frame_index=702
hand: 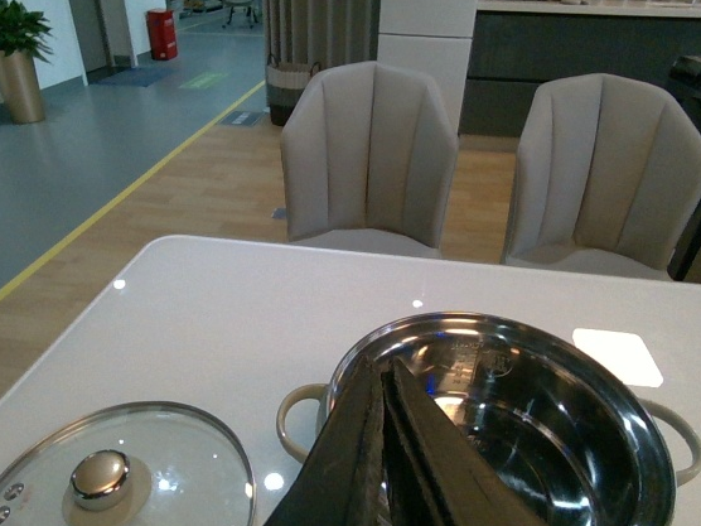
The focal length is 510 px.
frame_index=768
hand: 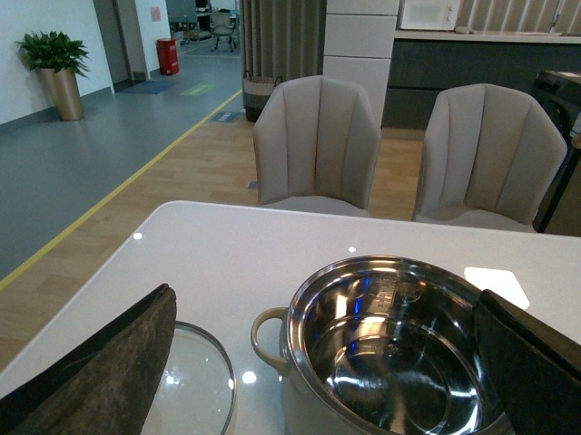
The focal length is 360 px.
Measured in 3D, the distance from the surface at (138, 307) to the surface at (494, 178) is 1517 millimetres.
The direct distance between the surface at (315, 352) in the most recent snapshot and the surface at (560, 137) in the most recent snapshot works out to 1282 millimetres.
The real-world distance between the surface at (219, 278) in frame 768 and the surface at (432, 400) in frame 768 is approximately 394 millimetres.
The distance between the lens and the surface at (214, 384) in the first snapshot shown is 584 millimetres.
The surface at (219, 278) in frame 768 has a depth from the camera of 654 millimetres.
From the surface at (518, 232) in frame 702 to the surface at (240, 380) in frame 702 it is 1002 millimetres.
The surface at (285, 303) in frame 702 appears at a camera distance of 727 millimetres.
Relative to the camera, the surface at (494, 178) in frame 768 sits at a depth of 1357 millimetres.
